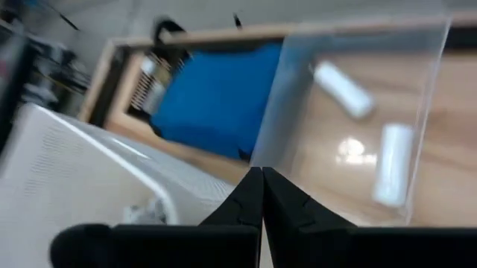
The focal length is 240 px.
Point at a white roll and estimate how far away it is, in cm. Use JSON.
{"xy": [390, 193], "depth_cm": 23.5}
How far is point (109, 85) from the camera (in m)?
0.649
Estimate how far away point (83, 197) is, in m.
0.327
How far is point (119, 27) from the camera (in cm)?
291.6
